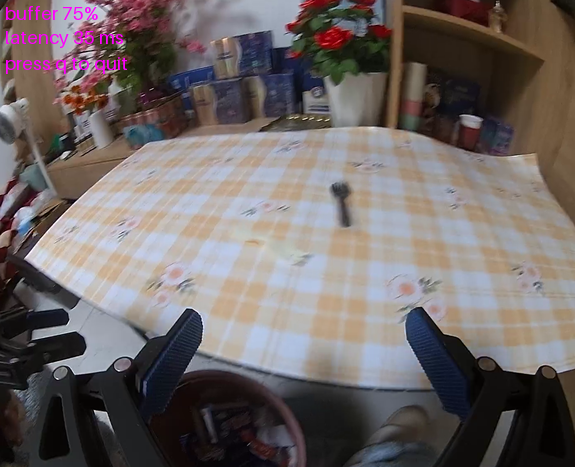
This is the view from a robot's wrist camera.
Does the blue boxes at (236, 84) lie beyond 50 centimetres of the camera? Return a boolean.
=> True
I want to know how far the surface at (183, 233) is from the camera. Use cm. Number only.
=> 34.6
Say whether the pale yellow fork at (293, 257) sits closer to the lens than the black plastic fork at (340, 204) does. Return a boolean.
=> True
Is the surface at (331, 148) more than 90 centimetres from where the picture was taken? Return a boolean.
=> False
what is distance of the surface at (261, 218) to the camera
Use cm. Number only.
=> 35.6
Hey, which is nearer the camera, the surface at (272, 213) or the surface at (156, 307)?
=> surface at (156, 307)
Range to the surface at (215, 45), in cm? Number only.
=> 67.9
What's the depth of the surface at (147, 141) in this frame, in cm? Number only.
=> 78.2
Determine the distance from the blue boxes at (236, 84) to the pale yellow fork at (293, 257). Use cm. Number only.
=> 71.9
